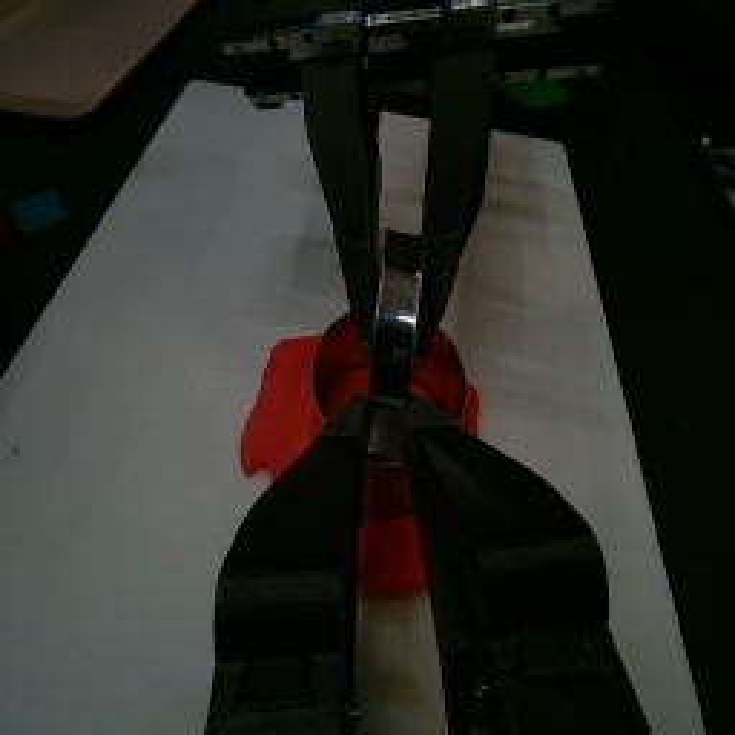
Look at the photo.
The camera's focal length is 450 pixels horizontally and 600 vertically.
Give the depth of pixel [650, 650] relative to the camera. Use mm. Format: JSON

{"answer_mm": 125}

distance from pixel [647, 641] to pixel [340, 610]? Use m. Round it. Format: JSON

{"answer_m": 0.10}

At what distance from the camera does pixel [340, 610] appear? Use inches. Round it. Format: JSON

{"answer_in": 3}

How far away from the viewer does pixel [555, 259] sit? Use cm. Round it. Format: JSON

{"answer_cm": 20}

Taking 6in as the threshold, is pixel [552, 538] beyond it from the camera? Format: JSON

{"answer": false}

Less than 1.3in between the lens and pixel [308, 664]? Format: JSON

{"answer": false}

